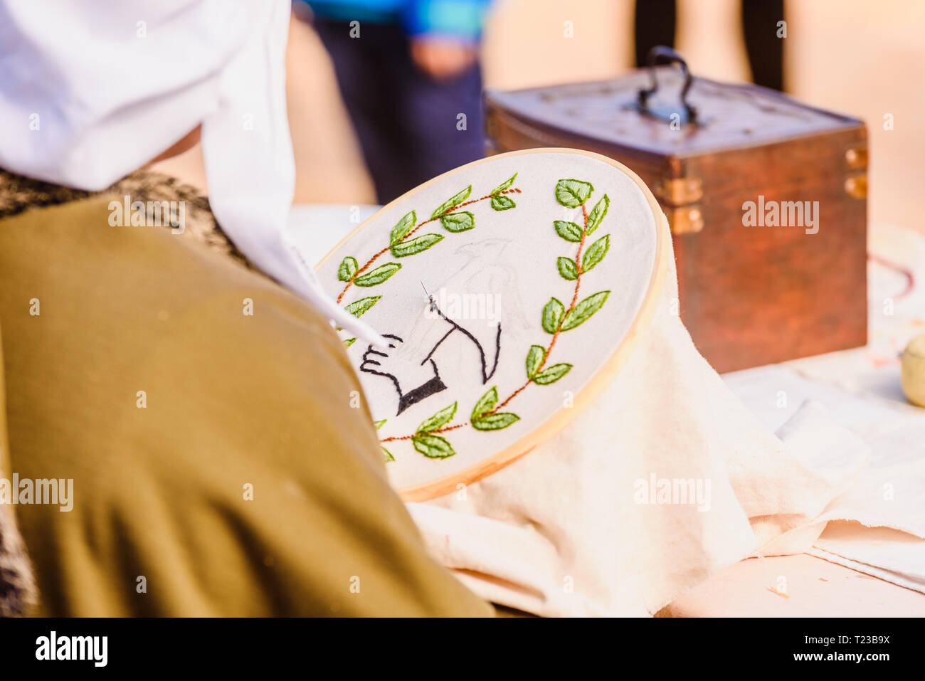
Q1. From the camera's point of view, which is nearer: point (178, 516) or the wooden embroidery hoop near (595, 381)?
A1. point (178, 516)

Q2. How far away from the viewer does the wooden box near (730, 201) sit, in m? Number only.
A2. 1.377

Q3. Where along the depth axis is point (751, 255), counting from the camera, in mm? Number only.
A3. 1405

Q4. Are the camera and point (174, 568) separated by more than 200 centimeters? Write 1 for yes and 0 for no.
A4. 0

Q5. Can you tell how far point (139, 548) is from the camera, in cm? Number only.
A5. 69.2

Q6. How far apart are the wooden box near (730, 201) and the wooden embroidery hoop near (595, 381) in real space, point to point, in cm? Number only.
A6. 59.3

